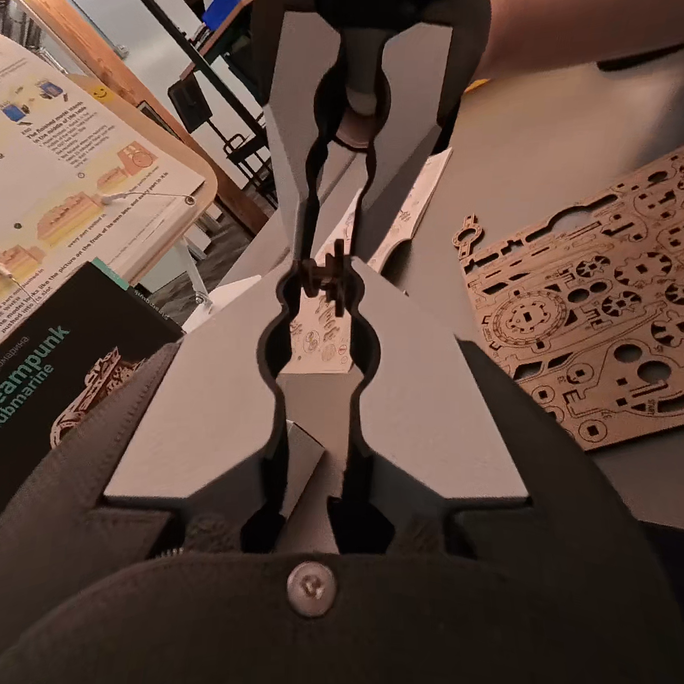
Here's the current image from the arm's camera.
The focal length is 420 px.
Which is the more faraway one, the spot at <396, 459> or the spot at <104, 195>? Tell me briefly. Farther: the spot at <104, 195>
Find the distance between the spot at <305, 286> and the camera. Tell me briefly. Somewhere near 0.143 m.
Of the two, the spot at <68, 387> and the spot at <20, 50>, which is closest to the camera? Tell me briefly. The spot at <68, 387> is nearer the lens.
From the camera's point of view, is the spot at <444, 294> or the spot at <392, 610> farther away? Tell me briefly. I think the spot at <444, 294>.
